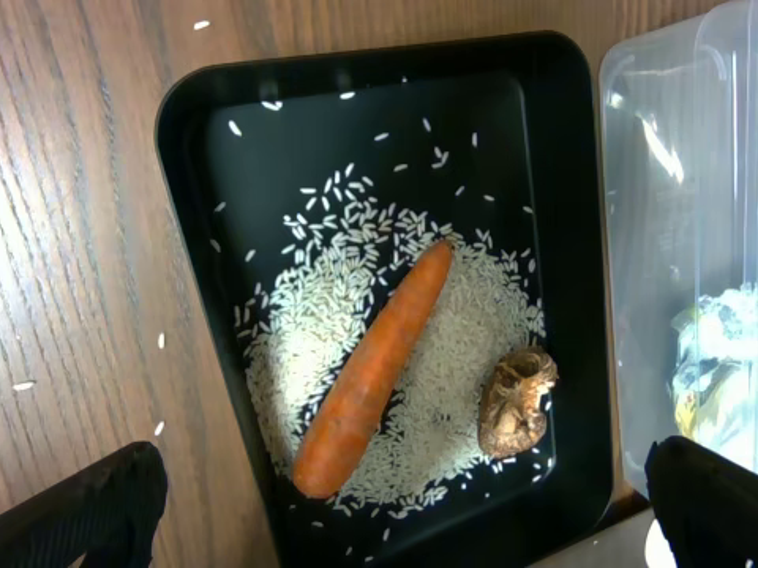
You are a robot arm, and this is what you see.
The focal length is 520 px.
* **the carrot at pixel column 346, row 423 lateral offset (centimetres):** 2.7 to the left
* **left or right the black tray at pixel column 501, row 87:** right
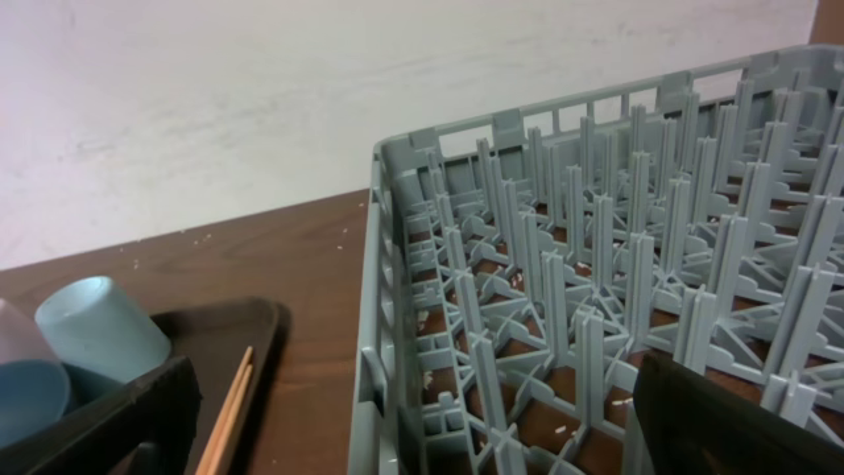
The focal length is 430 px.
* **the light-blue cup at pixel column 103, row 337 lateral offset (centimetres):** 25.2 to the left
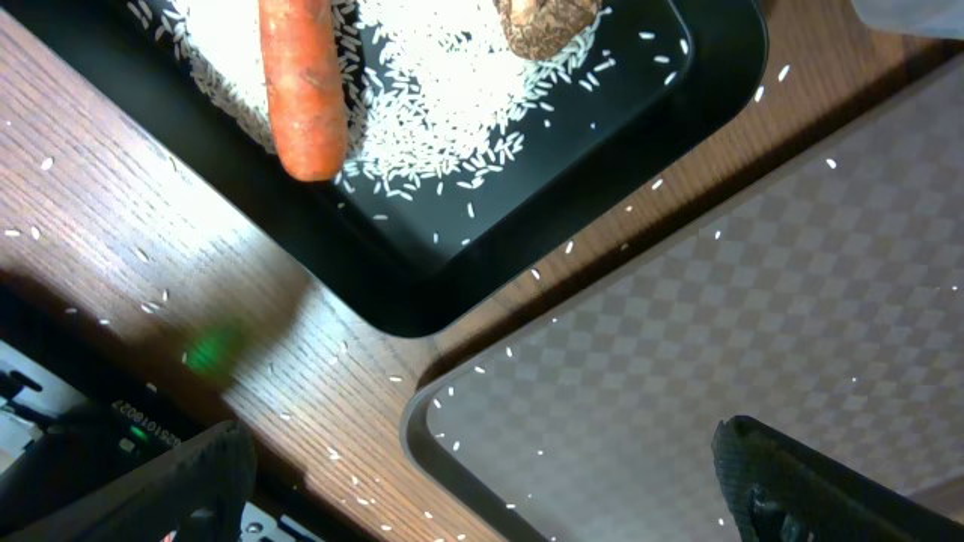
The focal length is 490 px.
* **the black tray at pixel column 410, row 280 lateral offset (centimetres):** 3.7 to the left
